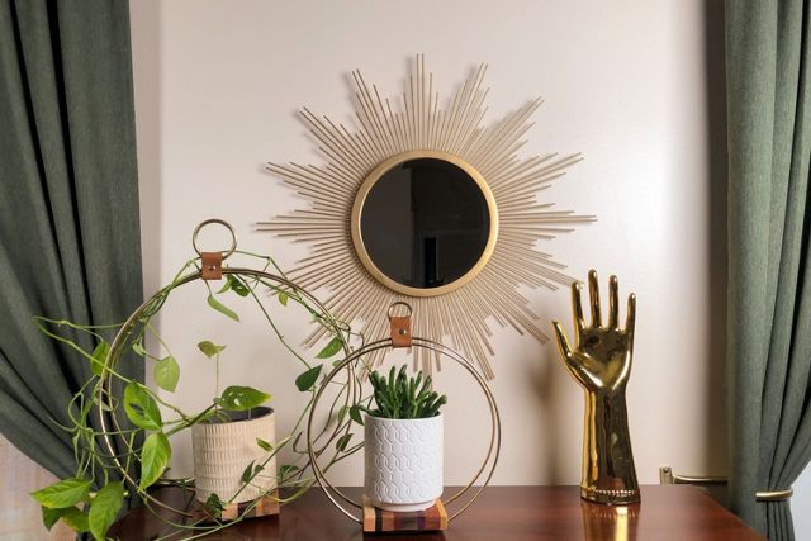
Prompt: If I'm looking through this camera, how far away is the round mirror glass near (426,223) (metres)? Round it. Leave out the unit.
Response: 1.9

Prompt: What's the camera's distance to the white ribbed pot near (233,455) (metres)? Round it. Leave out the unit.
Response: 1.6

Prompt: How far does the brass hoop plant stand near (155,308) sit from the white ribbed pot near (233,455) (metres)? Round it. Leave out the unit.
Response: 0.3

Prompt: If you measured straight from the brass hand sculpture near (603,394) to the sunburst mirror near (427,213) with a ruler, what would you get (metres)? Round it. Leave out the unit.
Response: 0.4

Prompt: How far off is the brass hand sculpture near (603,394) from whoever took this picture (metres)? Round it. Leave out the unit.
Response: 1.7

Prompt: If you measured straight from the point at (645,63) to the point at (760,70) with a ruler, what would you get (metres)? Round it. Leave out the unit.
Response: 0.2

